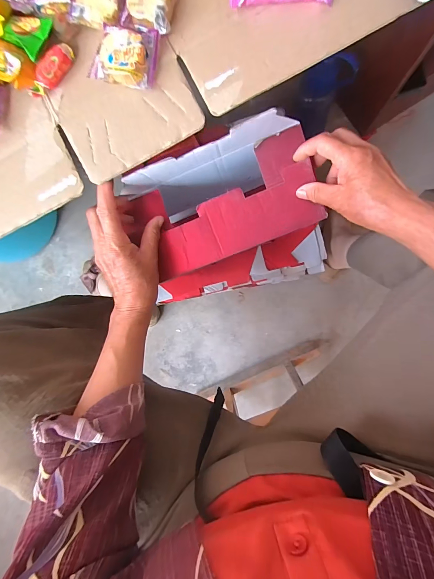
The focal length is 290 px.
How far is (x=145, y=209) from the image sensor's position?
15.53 inches

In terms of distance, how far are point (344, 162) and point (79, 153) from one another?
276 millimetres

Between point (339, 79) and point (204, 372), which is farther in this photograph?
point (204, 372)

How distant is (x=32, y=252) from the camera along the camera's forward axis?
0.831 metres

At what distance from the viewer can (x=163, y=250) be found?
0.392m

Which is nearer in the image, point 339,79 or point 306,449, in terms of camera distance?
point 306,449

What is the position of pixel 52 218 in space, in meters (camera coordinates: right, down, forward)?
(-0.473, -0.204, 0.841)

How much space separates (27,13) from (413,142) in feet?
2.728

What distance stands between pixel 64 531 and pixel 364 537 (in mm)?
226

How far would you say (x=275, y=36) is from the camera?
0.285 m

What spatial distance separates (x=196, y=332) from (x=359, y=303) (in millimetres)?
415

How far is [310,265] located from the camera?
615 mm

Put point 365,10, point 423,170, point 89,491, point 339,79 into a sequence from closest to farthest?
1. point 89,491
2. point 365,10
3. point 339,79
4. point 423,170

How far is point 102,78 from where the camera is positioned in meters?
0.291

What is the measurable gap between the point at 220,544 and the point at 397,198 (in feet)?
1.041

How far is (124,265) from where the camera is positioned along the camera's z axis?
0.332 m

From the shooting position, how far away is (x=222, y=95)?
29.4 cm

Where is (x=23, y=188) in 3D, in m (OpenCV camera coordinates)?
(-0.208, -0.108, 0.314)

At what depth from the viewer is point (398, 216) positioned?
0.893 feet

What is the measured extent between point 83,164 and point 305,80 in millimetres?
510

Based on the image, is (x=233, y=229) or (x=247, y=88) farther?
(x=233, y=229)

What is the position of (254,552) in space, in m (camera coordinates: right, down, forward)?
(0.024, 0.166, 0.185)

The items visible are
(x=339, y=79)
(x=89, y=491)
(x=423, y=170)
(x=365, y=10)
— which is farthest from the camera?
(x=423, y=170)
